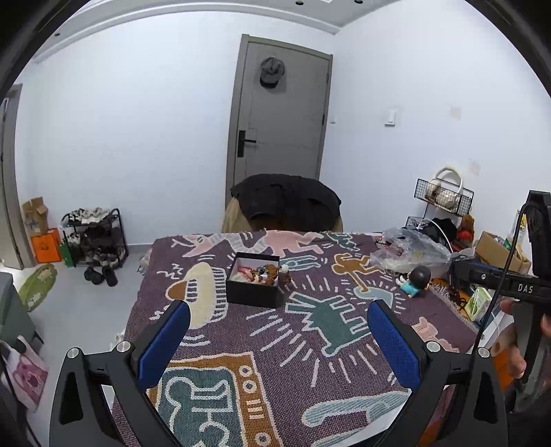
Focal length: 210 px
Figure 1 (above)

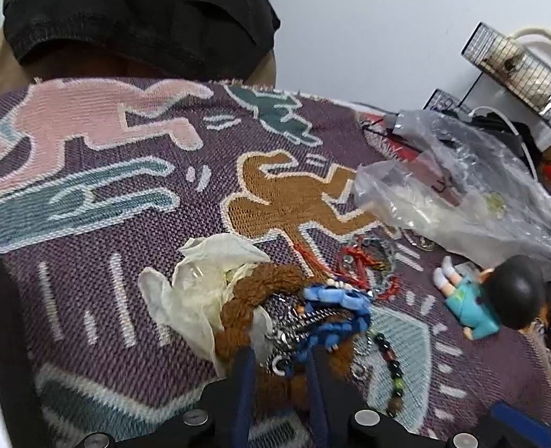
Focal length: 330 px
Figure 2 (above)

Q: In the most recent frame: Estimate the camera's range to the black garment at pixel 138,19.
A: 41.4 cm
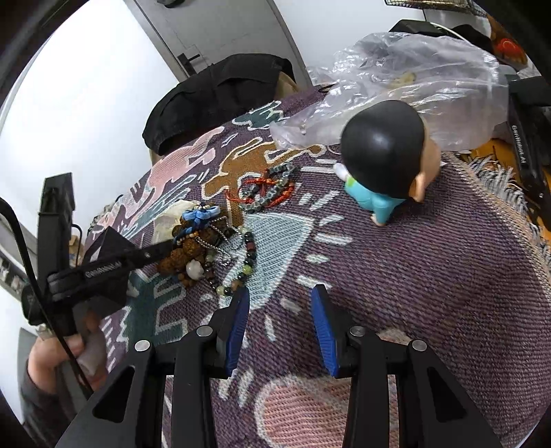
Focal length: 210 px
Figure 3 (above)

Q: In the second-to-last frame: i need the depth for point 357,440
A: 6.5 cm
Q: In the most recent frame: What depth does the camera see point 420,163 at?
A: 8.9 cm
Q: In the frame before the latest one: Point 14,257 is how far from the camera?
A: 15.9 cm
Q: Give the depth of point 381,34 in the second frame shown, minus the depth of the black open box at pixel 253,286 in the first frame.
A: 43.2 cm
